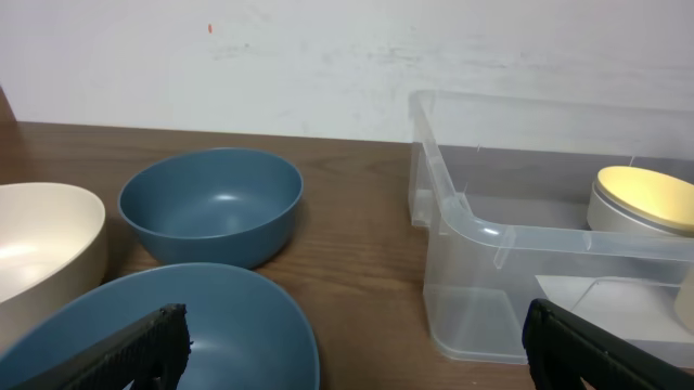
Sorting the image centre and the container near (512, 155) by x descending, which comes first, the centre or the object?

the object

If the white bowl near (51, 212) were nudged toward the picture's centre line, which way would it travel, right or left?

right

